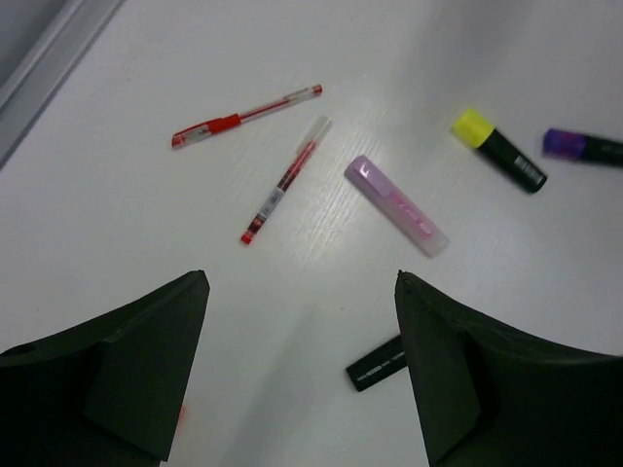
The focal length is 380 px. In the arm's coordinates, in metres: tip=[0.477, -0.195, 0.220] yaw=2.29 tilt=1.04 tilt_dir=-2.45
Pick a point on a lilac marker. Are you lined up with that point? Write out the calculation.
Lilac marker: at (396, 206)
Going straight down, the gripper lands at: (298, 291)
Gap right in the picture ≈ 0.091 m
Gap up in the picture ≈ 0.076 m
Picture right, in the arm's axes = (cos(yaw), sin(yaw)) = (cos(2.29), sin(2.29)) = (-0.659, 0.752)
Picture up, in the arm's axes = (-sin(yaw), cos(yaw)) = (-0.752, -0.659)
Move = gap right × picture right + gap up × picture up = 0.091 × (-0.659, 0.752) + 0.076 × (-0.752, -0.659) = (-0.117, 0.018) m
New position = tip + move = (0.477, -0.195) + (-0.117, 0.018) = (0.360, -0.177) m
Length of the move = √((-0.117)² + 0.018²) = 0.118 m
Lined up (within 0.02 m)? 0.118 ≥ 0.02, so no
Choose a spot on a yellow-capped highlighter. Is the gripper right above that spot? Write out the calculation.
Yellow-capped highlighter: at (500, 150)
Going straight down, the gripper lands at: (298, 291)
Gap right in the picture ≈ 0.194 m
Gap up in the picture ≈ 0.130 m
Picture right, in the arm's axes = (cos(yaw), sin(yaw)) = (cos(2.29), sin(2.29)) = (-0.659, 0.752)
Picture up, in the arm's axes = (-sin(yaw), cos(yaw)) = (-0.752, -0.659)
Move = gap right × picture right + gap up × picture up = 0.194 × (-0.659, 0.752) + 0.130 × (-0.752, -0.659) = (-0.226, 0.060) m
New position = tip + move = (0.477, -0.195) + (-0.226, 0.060) = (0.251, -0.135) m
Length of the move = √((-0.226)² + 0.060²) = 0.234 m
Lined up (within 0.02 m)? 0.234 ≥ 0.02, so no
